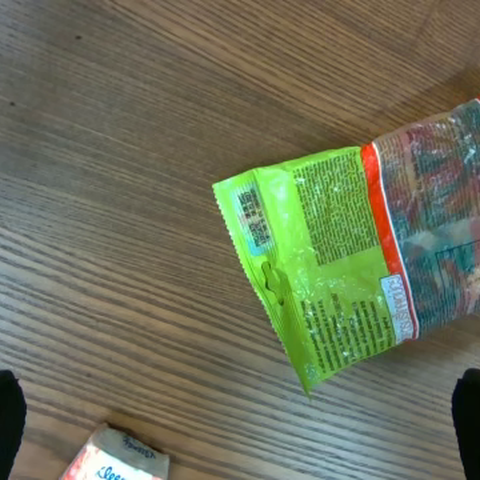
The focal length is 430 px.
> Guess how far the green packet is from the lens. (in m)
Approximately 0.247 metres
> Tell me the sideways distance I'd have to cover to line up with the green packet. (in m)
Right 0.078 metres
